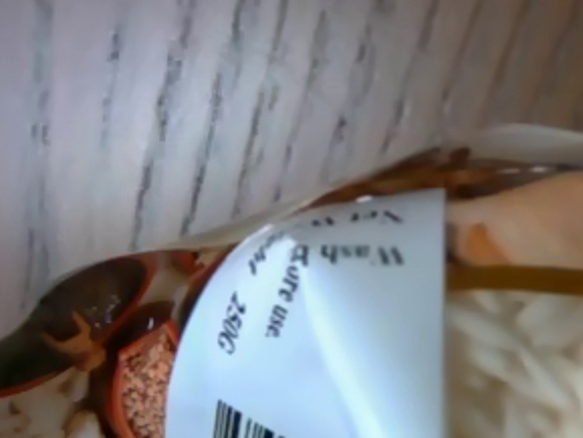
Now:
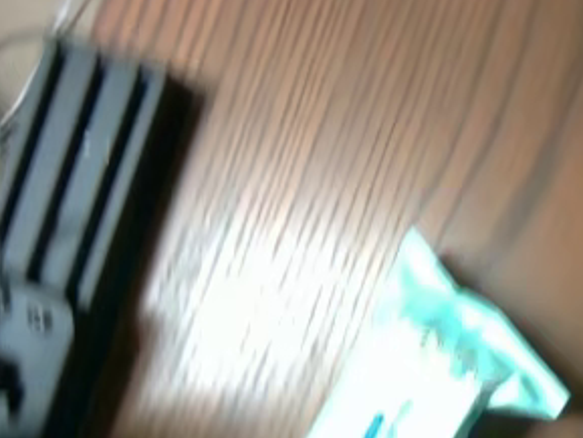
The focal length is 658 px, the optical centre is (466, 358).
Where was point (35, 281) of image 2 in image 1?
out of view
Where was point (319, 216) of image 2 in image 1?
out of view
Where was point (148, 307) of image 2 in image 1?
out of view
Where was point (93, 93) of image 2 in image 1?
out of view
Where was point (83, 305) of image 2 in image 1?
out of view
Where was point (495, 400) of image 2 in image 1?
out of view
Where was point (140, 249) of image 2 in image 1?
out of view
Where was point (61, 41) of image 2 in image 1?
out of view
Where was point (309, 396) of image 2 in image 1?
out of view
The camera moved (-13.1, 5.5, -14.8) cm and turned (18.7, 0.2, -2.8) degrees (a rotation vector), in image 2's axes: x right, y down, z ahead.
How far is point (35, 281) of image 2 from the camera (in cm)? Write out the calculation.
Same point in image 1: out of view, so can't triangulate
Depth ≈ 26.9 cm
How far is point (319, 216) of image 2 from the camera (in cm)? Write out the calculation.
Same point in image 1: out of view, so can't triangulate
Depth ≈ 27.0 cm
